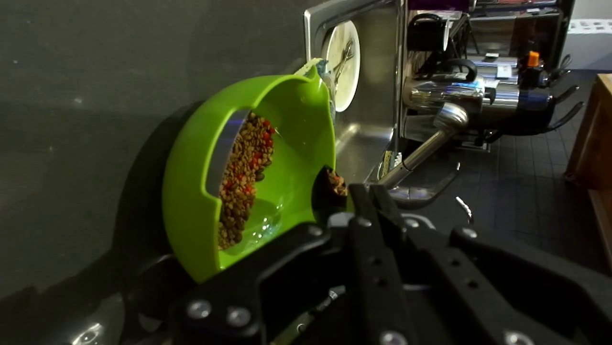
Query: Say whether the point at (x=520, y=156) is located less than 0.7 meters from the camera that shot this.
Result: No.
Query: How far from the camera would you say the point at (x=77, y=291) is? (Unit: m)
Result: Around 0.232 meters.
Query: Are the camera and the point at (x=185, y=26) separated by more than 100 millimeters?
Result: Yes.
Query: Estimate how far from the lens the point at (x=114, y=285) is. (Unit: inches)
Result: Around 10.1 inches.
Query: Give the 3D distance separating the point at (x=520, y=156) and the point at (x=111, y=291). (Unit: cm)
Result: Around 121.6 centimeters.
